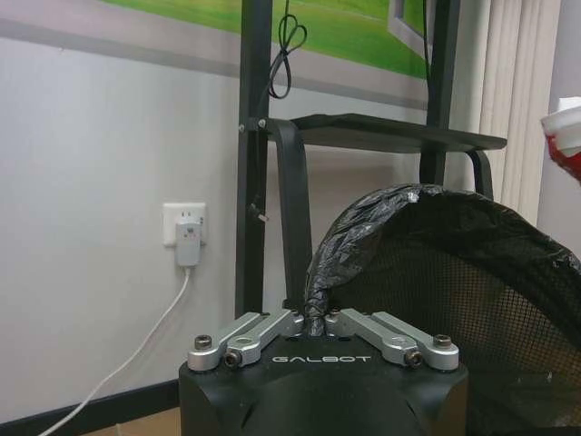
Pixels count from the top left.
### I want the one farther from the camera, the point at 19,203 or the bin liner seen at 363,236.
the point at 19,203

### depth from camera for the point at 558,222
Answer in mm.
1099 mm

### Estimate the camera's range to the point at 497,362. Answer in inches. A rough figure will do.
12 in

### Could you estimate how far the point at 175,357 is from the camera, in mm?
745 mm

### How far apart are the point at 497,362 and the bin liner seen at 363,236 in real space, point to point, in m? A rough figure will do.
0.20 m

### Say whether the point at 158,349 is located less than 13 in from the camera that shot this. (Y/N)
N

